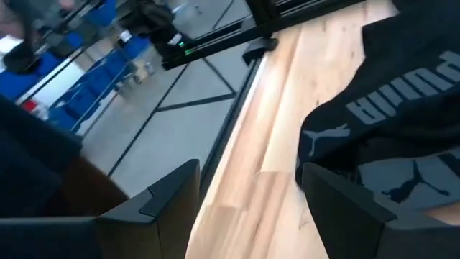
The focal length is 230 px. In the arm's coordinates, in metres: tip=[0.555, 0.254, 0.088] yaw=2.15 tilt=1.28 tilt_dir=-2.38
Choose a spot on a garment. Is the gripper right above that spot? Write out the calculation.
Garment: pixel (381, 134)
Spot straight below the gripper: (311, 242)
Offset right in the image ≈ 0.066 m
Offset up in the image ≈ 0.041 m
Image right, in the arm's axes = (cos(yaw), sin(yaw)) = (cos(2.15), sin(2.15)) = (-0.547, 0.837)
Image up, in the arm's axes = (-sin(yaw), cos(yaw)) = (-0.837, -0.547)
Move = offset right · image right + offset up · image up = 0.066 · (-0.547, 0.837) + 0.041 · (-0.837, -0.547) = (-0.070, 0.033) m
New position = tip + move = (0.555, 0.254) + (-0.070, 0.033) = (0.485, 0.287) m
Distance to move = √((-0.070)² + 0.033²) = 0.077 m
Lined up (within 0.02 m)? 0.077 ≥ 0.02, so no
